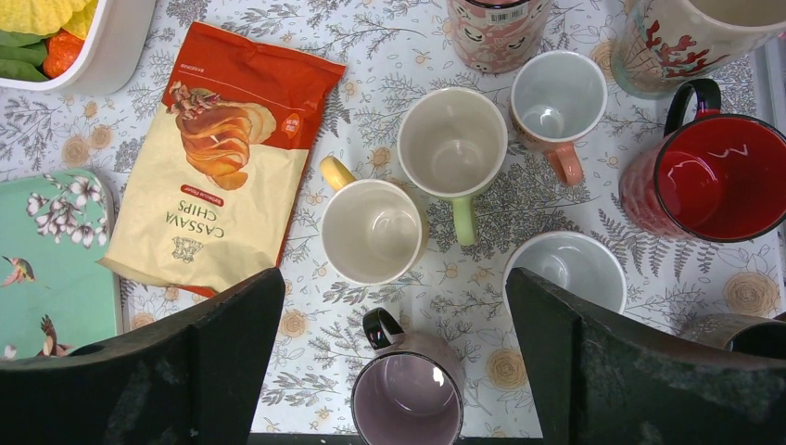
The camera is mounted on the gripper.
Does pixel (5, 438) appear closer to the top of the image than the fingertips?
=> no
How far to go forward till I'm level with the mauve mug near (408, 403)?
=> 3.4 centimeters
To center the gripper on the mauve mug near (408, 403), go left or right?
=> right
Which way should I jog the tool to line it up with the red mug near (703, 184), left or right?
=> right
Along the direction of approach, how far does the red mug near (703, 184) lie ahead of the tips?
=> 16.8 centimeters
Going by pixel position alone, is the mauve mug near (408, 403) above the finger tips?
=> no
